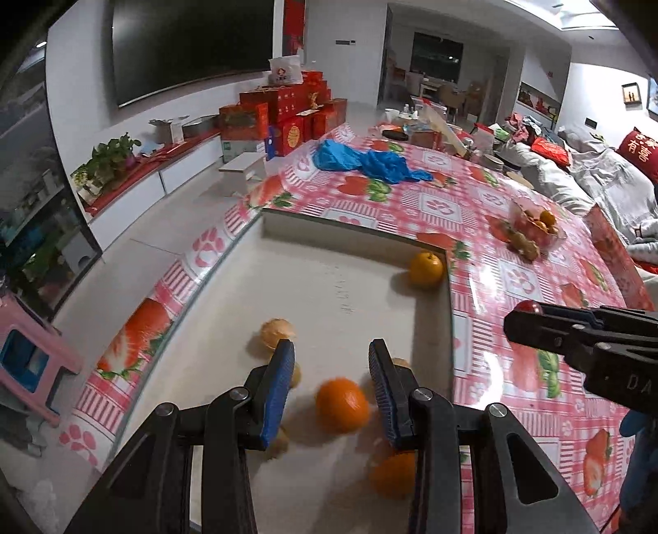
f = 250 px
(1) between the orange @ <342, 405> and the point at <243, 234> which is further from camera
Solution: point at <243, 234>
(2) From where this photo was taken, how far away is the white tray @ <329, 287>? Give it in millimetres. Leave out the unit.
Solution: 244
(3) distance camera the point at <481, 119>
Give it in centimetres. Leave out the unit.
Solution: 366.5
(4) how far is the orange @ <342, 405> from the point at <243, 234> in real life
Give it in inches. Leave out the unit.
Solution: 7.6
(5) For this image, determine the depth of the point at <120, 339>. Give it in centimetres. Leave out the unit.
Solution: 15.3
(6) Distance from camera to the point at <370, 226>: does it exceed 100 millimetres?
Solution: yes
